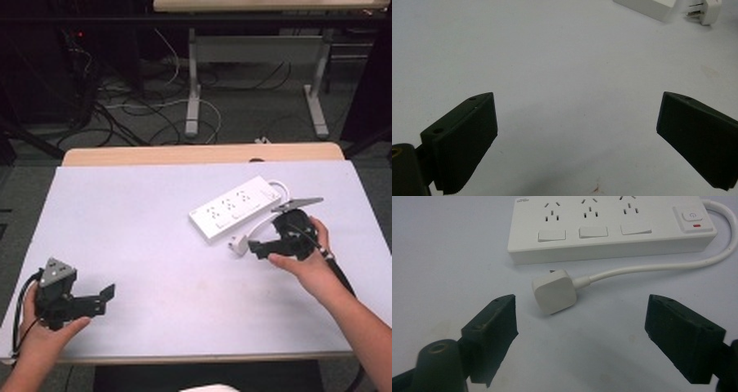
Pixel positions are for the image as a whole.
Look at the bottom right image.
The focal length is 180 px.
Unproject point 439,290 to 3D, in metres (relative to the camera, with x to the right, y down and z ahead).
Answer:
(-0.145, -0.005, 0.204)

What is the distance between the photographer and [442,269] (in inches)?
8.54

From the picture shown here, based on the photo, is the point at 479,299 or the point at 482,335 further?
the point at 479,299

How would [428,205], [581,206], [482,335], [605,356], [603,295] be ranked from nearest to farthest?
[482,335]
[605,356]
[603,295]
[581,206]
[428,205]

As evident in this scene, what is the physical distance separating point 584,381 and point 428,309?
0.18 meters

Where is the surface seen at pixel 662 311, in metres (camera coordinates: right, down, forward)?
(0.047, 0.008, 0.084)

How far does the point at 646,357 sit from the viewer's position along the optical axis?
0.496ft

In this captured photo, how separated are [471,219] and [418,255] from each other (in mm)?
83

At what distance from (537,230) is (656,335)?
15.9 cm

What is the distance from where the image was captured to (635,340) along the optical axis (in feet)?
0.52

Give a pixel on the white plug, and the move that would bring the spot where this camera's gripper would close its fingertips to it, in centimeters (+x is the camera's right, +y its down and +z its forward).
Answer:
(554,291), offset (-1.7, -1.1, 4.3)

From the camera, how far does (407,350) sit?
0.17 metres

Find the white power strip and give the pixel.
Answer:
(608, 224)

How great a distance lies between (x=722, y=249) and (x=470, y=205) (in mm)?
332

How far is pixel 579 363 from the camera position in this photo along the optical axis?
15.4 centimetres

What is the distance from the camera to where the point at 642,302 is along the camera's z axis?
0.566 feet

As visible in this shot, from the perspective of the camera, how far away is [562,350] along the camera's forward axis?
6.32 inches

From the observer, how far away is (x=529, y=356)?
0.16 metres

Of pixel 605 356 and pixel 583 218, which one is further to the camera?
pixel 583 218
